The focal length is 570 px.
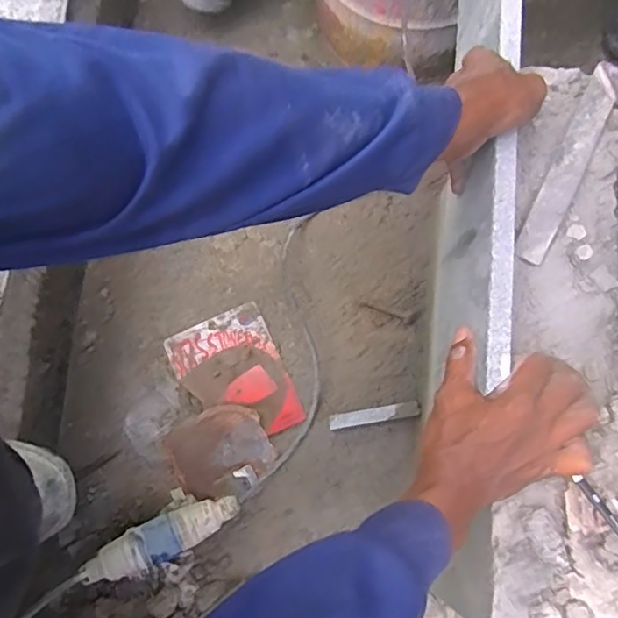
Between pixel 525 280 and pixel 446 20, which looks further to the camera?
pixel 446 20

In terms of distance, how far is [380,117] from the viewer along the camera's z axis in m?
0.357

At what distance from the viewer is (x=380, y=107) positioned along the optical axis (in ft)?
1.176

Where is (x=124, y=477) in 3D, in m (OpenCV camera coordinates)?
(-0.246, 0.225, 0.765)

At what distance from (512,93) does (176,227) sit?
29.6cm

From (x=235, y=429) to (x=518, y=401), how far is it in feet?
1.433

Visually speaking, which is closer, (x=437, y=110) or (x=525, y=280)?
(x=437, y=110)

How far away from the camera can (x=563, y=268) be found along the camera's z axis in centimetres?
48.8

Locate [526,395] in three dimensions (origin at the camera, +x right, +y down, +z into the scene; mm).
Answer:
(156, 62, 410)

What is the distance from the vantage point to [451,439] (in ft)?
1.358

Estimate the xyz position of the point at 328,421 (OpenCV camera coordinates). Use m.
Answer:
(0.027, 0.155, 0.790)

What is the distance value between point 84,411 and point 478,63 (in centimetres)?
63.8

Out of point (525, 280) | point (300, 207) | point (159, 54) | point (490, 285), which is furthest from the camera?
point (525, 280)

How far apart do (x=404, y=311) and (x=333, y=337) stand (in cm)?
10.9

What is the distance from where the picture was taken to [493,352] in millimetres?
428

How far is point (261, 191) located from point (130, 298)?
0.573 metres

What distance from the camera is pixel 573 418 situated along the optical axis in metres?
0.427

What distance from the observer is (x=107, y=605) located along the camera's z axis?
69.9 centimetres

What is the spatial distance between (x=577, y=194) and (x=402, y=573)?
1.161 feet

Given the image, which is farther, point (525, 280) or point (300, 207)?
point (525, 280)

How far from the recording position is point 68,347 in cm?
79.6

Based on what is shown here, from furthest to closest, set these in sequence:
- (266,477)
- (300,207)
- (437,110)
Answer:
1. (266,477)
2. (437,110)
3. (300,207)

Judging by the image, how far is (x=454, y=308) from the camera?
50.8cm
